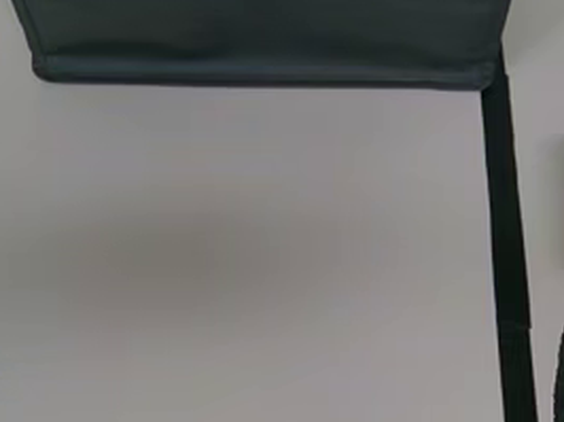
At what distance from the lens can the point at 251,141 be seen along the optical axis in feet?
1.74

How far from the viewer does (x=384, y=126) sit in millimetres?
533

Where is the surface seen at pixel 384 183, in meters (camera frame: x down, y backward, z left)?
(-0.016, -0.511, -0.063)

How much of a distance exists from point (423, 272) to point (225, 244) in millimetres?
116

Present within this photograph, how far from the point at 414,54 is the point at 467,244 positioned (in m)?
0.13

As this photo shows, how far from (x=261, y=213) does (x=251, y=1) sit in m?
0.12

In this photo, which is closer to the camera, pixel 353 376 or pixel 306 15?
pixel 353 376

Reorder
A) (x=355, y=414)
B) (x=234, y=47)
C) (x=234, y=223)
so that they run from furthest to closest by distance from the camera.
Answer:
(x=234, y=47)
(x=234, y=223)
(x=355, y=414)

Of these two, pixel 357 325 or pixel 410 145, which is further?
pixel 410 145

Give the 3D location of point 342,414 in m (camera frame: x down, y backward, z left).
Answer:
(0.109, -0.437, -0.032)

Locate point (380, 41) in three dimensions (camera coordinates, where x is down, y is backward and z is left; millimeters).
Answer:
(-103, -524, -61)

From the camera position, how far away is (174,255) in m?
0.49

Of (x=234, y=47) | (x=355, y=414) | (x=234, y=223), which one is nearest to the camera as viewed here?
(x=355, y=414)

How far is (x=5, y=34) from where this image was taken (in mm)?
581

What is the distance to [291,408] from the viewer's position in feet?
1.45

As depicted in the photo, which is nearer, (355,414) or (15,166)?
(355,414)

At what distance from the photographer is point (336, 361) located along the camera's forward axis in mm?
453

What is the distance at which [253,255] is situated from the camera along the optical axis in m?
0.49

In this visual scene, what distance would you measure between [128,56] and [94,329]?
0.18 meters

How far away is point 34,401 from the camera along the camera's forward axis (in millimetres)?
448

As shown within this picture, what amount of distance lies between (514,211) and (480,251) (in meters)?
0.04

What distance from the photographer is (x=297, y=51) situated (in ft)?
1.75

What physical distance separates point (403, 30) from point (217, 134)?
0.13 m
